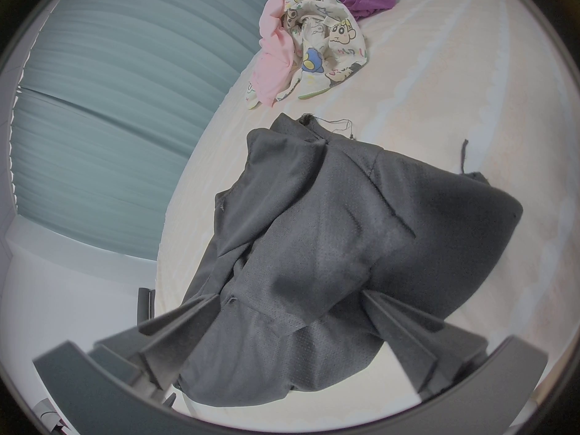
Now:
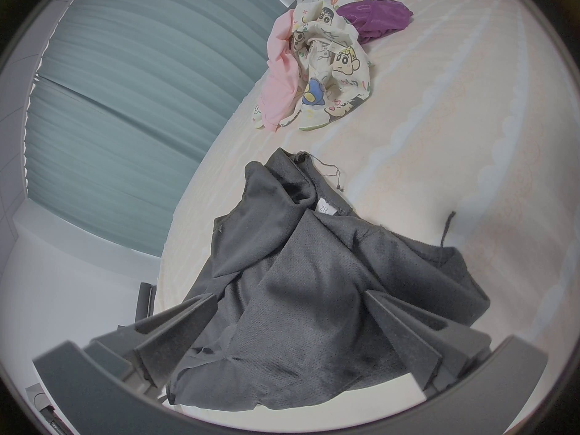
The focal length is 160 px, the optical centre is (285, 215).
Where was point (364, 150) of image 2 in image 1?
[370, 103]
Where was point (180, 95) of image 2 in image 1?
[165, 92]
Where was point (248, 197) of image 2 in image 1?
[252, 164]
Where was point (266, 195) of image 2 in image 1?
[273, 155]
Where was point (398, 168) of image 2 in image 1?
[406, 113]
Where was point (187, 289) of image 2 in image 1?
[188, 281]
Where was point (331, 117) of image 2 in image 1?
[332, 82]
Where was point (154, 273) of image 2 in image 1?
[152, 276]
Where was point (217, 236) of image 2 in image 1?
[220, 213]
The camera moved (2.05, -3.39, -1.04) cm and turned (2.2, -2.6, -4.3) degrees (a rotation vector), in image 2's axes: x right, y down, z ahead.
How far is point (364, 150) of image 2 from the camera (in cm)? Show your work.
In image 1: (370, 103)
Lens distortion: too large to triangulate
Depth by eye ~ 12.9 cm
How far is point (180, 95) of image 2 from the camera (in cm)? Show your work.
In image 1: (165, 92)
Lens distortion: too large to triangulate
Depth by eye ~ 99.2 cm
